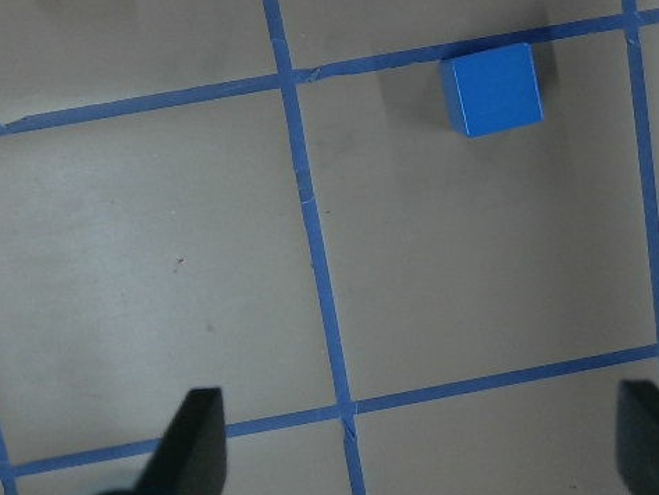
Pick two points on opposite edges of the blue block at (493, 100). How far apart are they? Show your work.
Real span ≈ 4.9 cm
Opposite edges: (483, 51), (500, 130)
Apparent span = √((500 − 483)² + (130 − 51)²) = 81 px
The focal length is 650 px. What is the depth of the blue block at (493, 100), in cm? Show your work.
Distance = focal length × real span / apparent span = 650 × 4.9 / 81 = 39.3 cm
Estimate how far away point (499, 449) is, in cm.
48.0
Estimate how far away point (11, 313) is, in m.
0.44
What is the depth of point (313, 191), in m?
0.45
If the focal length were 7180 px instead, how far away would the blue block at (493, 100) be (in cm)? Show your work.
Distance = focal length × real span / apparent span = 7180 × 4.9 / 81 = 434.3 cm
